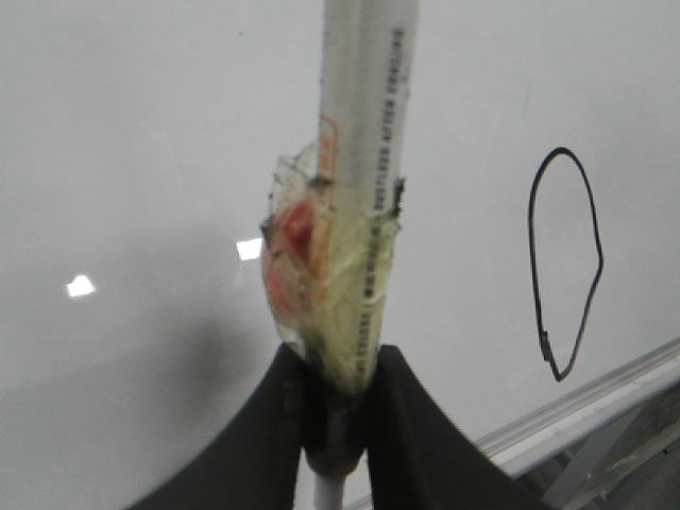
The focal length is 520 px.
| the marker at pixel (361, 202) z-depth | 91 millimetres |
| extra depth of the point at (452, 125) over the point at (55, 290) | 70 millimetres |
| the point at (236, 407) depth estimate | 152 millimetres |
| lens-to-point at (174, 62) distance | 148 millimetres |
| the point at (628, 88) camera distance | 259 millimetres |
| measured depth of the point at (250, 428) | 78 millimetres |
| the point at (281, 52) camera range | 165 millimetres |
